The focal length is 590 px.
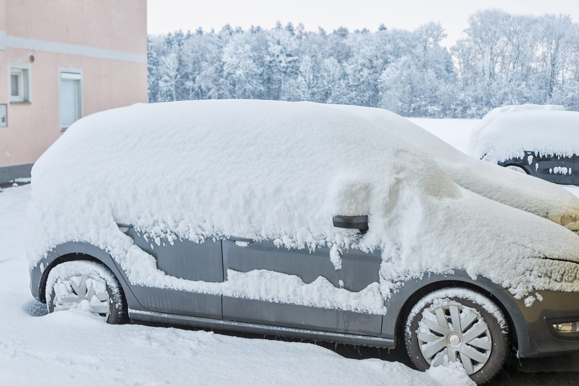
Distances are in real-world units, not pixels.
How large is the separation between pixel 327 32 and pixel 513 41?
1761 centimetres

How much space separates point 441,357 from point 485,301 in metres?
0.44

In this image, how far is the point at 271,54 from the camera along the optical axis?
52.8m

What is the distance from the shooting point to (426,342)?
3.66 metres

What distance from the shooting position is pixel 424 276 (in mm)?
3588

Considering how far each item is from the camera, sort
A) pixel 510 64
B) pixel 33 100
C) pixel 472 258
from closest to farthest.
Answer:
1. pixel 472 258
2. pixel 33 100
3. pixel 510 64

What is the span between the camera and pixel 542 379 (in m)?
3.85

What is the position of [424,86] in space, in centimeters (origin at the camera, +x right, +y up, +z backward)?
(983, 782, -4341)

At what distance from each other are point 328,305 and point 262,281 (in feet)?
1.48

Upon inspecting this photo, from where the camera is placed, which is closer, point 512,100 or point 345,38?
point 512,100

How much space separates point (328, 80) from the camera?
48.6m

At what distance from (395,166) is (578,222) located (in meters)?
2.09

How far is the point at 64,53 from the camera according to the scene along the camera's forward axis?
14.6 meters

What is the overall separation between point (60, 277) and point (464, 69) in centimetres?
4115

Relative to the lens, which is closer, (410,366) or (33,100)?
(410,366)

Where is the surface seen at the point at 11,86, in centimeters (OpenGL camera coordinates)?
(-607, 232, -1297)

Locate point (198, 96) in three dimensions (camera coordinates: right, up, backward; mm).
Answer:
(-8149, 8664, -53125)

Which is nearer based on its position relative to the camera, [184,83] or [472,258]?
[472,258]

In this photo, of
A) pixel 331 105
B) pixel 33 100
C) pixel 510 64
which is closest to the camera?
pixel 331 105

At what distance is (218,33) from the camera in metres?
56.0

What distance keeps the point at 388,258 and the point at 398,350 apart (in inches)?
36.9

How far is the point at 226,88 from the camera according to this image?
52750 mm

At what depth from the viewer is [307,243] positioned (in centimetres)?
373
